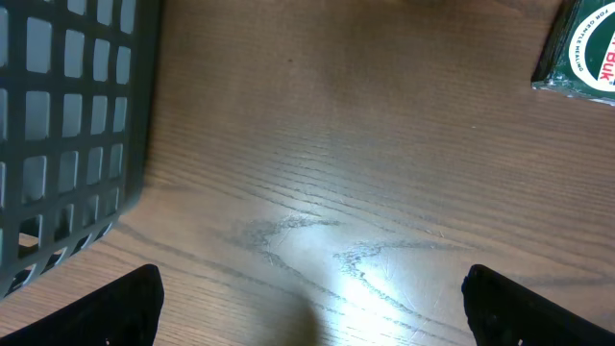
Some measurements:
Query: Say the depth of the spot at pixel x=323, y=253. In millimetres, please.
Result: 285 millimetres
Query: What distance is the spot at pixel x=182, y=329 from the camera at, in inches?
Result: 12.8 inches
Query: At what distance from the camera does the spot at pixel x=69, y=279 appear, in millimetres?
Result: 337 millimetres
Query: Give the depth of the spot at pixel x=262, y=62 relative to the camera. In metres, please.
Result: 0.265 metres
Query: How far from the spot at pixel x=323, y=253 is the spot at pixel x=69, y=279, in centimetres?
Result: 28.2 centimetres
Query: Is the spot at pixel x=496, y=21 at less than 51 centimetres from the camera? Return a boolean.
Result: True
